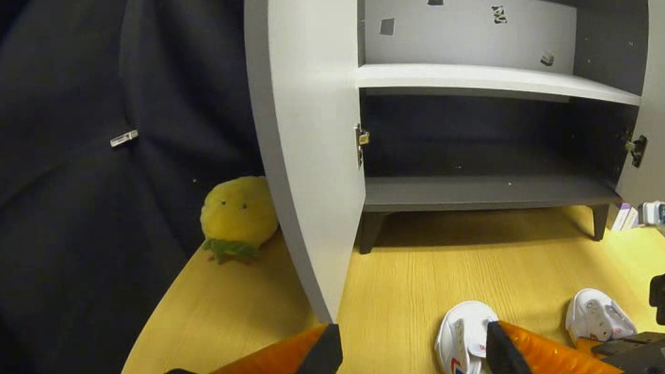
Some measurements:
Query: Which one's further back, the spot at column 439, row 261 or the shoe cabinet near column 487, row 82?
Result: Probably the spot at column 439, row 261.
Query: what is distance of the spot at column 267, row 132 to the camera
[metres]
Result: 0.157 m, roughly.
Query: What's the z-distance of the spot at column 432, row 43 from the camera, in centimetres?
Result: Around 55.3 cm.
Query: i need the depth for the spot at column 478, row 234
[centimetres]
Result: 50.7 cm from the camera.
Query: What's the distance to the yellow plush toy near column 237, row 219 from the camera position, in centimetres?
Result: About 53.8 cm from the camera.
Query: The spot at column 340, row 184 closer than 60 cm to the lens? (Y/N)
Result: Y.
